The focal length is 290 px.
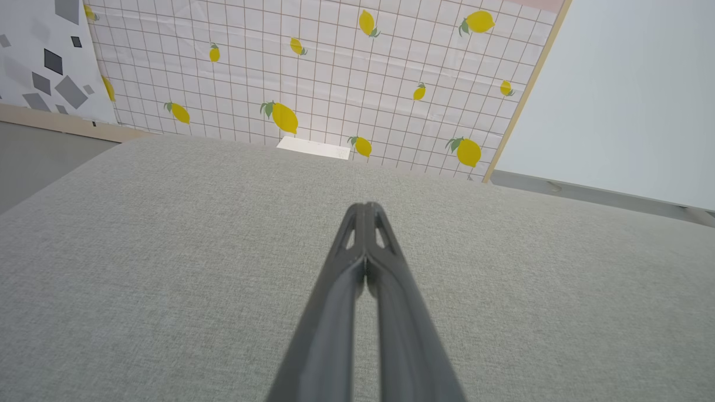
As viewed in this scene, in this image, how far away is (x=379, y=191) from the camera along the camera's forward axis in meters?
0.34

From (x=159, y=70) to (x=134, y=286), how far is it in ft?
2.85

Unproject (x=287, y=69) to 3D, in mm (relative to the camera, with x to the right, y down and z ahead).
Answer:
(-196, -373, 790)

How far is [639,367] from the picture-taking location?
20.5 centimetres

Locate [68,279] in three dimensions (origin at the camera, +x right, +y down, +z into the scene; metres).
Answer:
(-0.208, 0.057, 0.195)

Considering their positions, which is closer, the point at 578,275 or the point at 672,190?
the point at 578,275

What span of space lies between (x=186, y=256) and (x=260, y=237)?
0.193 ft

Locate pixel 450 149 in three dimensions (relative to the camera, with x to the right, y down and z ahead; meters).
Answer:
(0.296, -0.164, 0.904)

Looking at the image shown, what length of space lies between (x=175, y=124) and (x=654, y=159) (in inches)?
70.09

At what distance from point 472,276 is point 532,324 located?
0.06 meters

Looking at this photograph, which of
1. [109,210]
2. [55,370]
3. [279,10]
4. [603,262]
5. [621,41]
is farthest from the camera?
[621,41]

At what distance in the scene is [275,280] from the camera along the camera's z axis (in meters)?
0.22

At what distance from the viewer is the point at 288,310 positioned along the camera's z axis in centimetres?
20.0

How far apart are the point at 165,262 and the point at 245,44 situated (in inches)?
29.02

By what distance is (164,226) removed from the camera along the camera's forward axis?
0.810ft

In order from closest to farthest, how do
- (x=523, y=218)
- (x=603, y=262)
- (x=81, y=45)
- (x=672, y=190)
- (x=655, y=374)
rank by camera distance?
1. (x=655, y=374)
2. (x=603, y=262)
3. (x=523, y=218)
4. (x=81, y=45)
5. (x=672, y=190)

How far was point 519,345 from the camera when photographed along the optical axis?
0.21 meters

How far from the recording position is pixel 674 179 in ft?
3.68

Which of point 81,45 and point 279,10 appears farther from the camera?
point 81,45

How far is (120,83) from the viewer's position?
0.84 metres

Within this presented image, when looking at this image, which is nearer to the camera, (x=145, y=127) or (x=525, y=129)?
(x=145, y=127)

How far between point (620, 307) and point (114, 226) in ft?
1.48

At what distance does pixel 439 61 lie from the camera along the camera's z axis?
0.76m
